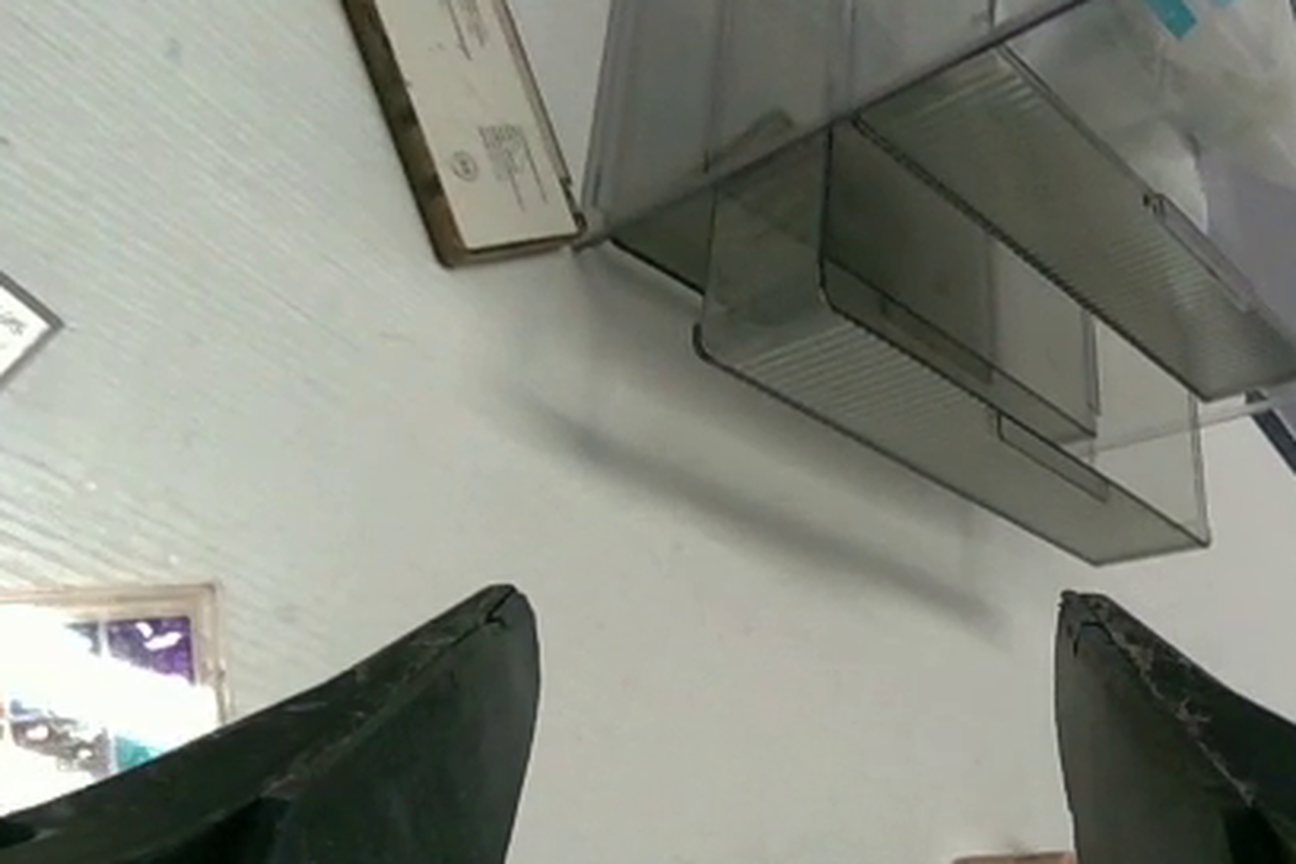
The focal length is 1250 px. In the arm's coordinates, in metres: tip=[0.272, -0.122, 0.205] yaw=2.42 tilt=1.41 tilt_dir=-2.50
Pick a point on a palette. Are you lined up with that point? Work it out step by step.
Palette: pixel (20, 675)
Spot straight below the gripper: (73, 788)
Offset right in the image ≈ -0.016 m
Offset up in the image ≈ 0.021 m
Image right, in the arm's axes = (cos(yaw), sin(yaw)) = (cos(2.42), sin(2.42)) = (-0.751, 0.661)
Image up, in the arm's axes = (-sin(yaw), cos(yaw)) = (-0.661, -0.751)
Move = offset right × image right + offset up × image up = -0.016 × (-0.751, 0.661) + 0.021 × (-0.661, -0.751) = (-0.002, -0.026) m
New position = tip + move = (0.272, -0.122) + (-0.002, -0.026) = (0.270, -0.148) m
Distance to move = √((-0.002)² + (-0.026)²) = 0.026 m
Lined up (within 0.02 m)? 0.026 ≥ 0.02, so no
